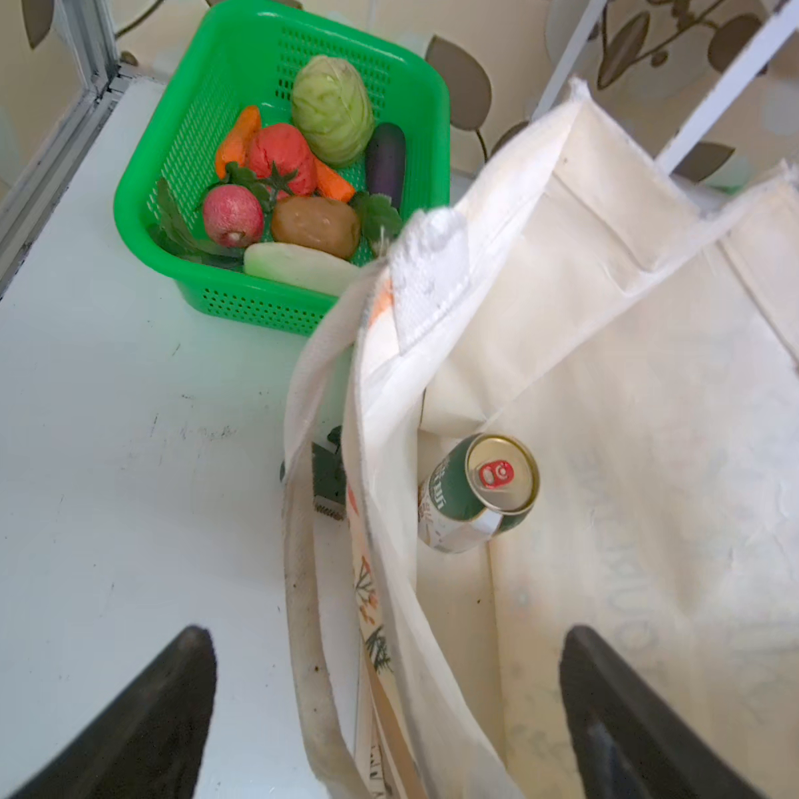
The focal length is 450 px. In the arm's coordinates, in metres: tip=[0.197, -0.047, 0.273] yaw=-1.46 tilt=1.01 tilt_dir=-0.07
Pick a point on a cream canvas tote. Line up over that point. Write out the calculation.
Cream canvas tote: pixel (650, 387)
Spot straight below the gripper: (282, 668)
Offset right in the image ≈ 0.177 m
Offset up in the image ≈ 0.130 m
Image right, in the arm's axes = (cos(yaw), sin(yaw)) = (cos(-1.46), sin(-1.46)) = (0.111, -0.994)
Image up, in the arm's axes = (-sin(yaw), cos(yaw)) = (0.994, 0.111)
Move = offset right × image right + offset up × image up = 0.177 × (0.111, -0.994) + 0.130 × (0.994, 0.111) = (0.149, -0.162) m
New position = tip + move = (0.197, -0.047) + (0.149, -0.162) = (0.346, -0.209) m
Distance to move = √(0.149² + (-0.162)²) = 0.220 m
Already lined up (within 0.02 m)? 0.220 ≥ 0.02, so no
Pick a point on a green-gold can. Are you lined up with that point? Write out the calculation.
Green-gold can: pixel (477, 493)
Spot straight below the gripper: (282, 668)
Offset right in the image ≈ 0.104 m
Offset up in the image ≈ 0.091 m
Image right, in the arm's axes = (cos(yaw), sin(yaw)) = (cos(-1.46), sin(-1.46)) = (0.111, -0.994)
Image up, in the arm's axes = (-sin(yaw), cos(yaw)) = (0.994, 0.111)
Move = offset right × image right + offset up × image up = 0.104 × (0.111, -0.994) + 0.091 × (0.994, 0.111) = (0.102, -0.093) m
New position = tip + move = (0.197, -0.047) + (0.102, -0.093) = (0.299, -0.140) m
Distance to move = √(0.102² + (-0.093)²) = 0.138 m
Lined up (within 0.02 m)? 0.138 ≥ 0.02, so no
